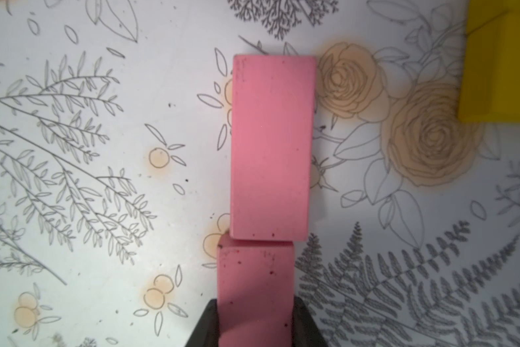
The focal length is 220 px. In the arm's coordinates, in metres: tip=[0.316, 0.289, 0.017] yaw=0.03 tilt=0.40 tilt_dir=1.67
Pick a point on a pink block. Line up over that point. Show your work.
Pink block: pixel (255, 286)
Spot straight below the gripper: (254, 311)
Gap right in the image ≈ 0.000 m
Gap up in the image ≈ 0.016 m
Image right, in the arm's axes = (cos(yaw), sin(yaw)) = (cos(0.03), sin(0.03)) = (1.000, 0.030)
Image up, in the arm's axes = (-sin(yaw), cos(yaw)) = (-0.030, 1.000)
Move = gap right · image right + gap up · image up = 0.000 · (1.000, 0.030) + 0.016 · (-0.030, 1.000) = (0.000, 0.016) m
Goal = tip + move = (0.316, 0.289) + (0.000, 0.016) = (0.316, 0.305) m
Length of the move = √(0.000² + 0.016²) = 0.016 m
Lined up to begin with (within 0.02 m)? 0.016 < 0.02, so yes
